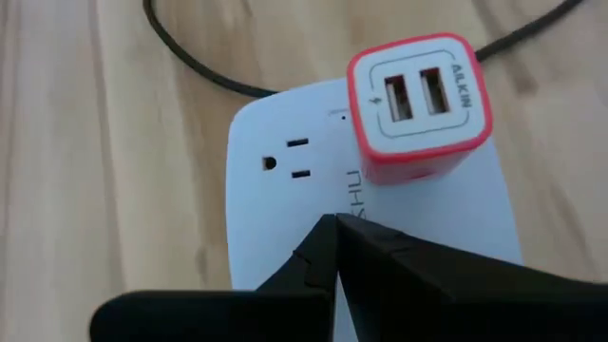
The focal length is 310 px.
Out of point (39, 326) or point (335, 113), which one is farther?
point (39, 326)

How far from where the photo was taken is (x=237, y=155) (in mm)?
113

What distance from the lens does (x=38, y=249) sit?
15.2 centimetres

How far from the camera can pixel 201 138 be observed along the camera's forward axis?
14.9 cm

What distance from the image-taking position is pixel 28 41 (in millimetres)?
174

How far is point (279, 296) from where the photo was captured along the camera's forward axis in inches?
1.29

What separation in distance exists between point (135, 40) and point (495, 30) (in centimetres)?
17.7

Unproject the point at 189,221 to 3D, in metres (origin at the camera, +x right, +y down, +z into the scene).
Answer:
(-0.054, 0.023, 0.143)

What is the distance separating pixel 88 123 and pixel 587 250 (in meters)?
0.232

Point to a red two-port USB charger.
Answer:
(417,104)

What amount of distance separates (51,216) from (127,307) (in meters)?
0.164

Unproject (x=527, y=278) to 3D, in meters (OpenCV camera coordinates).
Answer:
(0.033, 0.016, 0.046)

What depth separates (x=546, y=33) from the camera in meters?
0.131

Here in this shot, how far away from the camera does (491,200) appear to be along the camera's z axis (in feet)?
0.323

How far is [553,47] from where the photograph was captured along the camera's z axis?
0.426 feet

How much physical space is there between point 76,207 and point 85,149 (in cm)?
3.0

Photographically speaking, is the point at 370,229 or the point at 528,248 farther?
the point at 528,248
